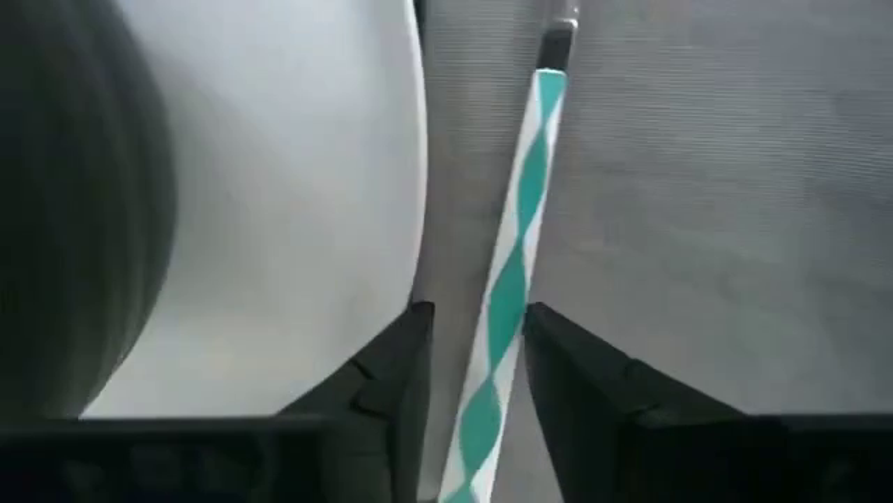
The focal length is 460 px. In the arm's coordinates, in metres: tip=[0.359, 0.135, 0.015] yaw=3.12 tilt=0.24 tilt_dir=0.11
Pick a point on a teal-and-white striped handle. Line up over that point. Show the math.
Teal-and-white striped handle: pixel (514, 252)
Going straight down, the gripper lands at: (493, 307)
Gap right in the image ≈ 0.004 m
Gap up in the image ≈ 0.015 m
Image right, in the arm's axes = (cos(yaw), sin(yaw)) = (cos(3.12), sin(3.12)) = (-1.000, 0.022)
Image up, in the arm's axes = (-sin(yaw), cos(yaw)) = (-0.022, -1.000)
Move = gap right * image right + gap up * image up = 0.004 * (-1.000, 0.022) + 0.015 * (-0.022, -1.000) = (-0.004, -0.015) m
New position = tip + move = (0.359, 0.135) + (-0.004, -0.015) = (0.355, 0.120) m
Distance to move = sqrt((-0.004)^2 + (-0.015)^2) = 0.016 m
Lined up before moving (within 0.02 m)? 0.016 < 0.02, so yes
